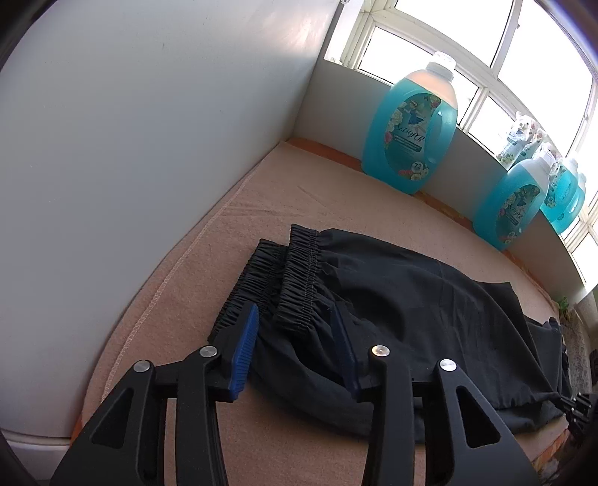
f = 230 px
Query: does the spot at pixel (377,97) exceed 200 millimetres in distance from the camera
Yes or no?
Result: yes
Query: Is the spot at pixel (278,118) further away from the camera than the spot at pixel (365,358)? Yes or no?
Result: yes
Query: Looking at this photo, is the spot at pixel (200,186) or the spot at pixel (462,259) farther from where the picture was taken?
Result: spot at pixel (462,259)
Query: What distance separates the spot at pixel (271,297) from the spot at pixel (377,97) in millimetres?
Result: 461
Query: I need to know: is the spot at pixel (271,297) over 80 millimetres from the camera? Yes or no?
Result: yes
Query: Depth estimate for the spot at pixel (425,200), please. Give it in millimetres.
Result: 468
